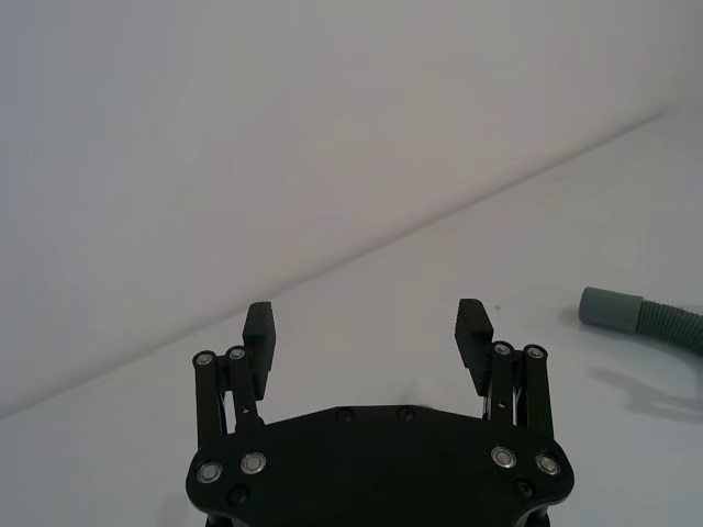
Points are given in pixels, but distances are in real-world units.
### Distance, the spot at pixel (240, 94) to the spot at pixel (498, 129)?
13.1 inches.

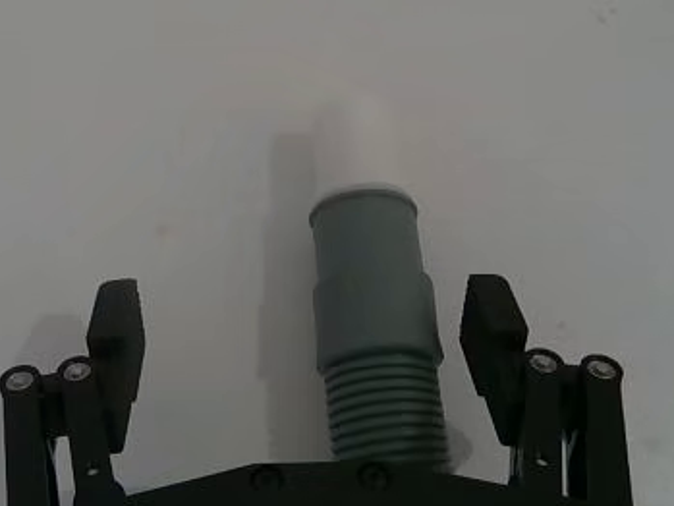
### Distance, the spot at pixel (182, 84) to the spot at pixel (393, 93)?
2.3 inches.

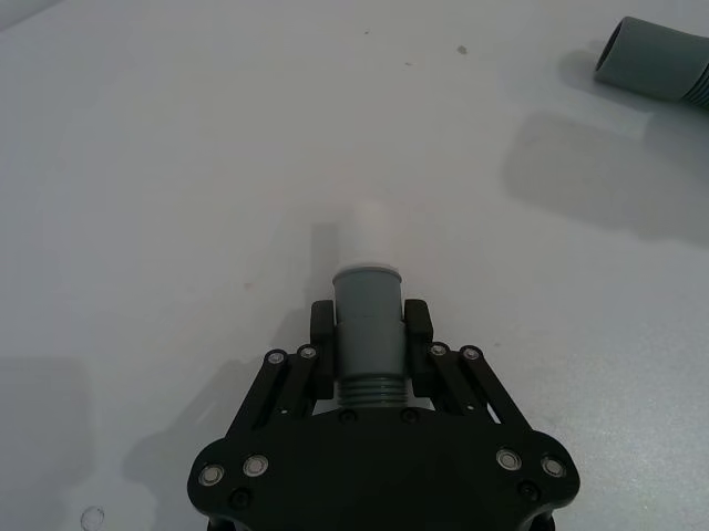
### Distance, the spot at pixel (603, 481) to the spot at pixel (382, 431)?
4.0 inches.

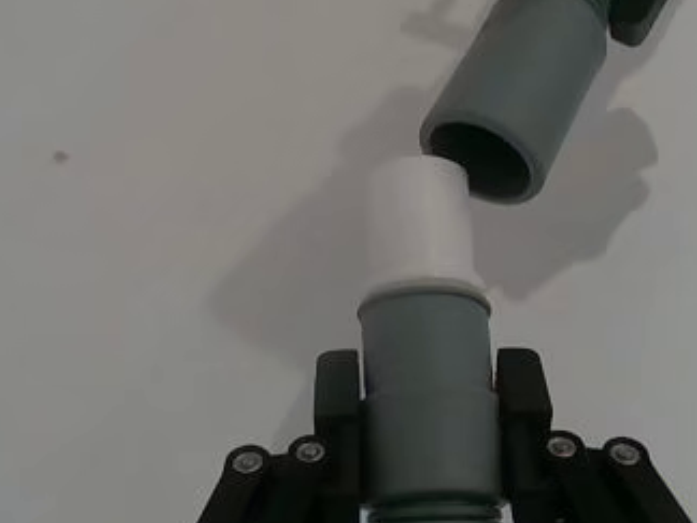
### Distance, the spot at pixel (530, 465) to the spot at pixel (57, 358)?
6.2 inches.

